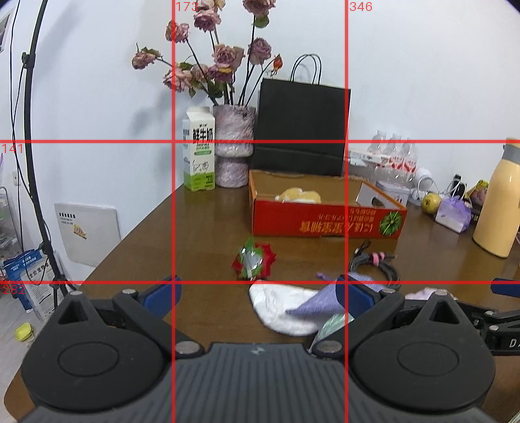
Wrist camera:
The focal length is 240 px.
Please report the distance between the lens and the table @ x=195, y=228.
46.3 centimeters.
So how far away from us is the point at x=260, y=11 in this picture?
It's 37.9 centimeters away.
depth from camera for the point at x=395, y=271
It's roughly 34.1 centimeters from the lens.
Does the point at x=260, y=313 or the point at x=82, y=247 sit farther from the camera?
The point at x=82, y=247 is more distant.
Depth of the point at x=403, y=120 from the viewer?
Maybe 69.9 centimeters.
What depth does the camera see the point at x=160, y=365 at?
Depth: 4.9 centimeters.
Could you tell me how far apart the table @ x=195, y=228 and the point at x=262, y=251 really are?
Somewhere around 19.0 centimeters.
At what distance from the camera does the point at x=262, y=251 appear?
I'd estimate 32.6 centimeters.
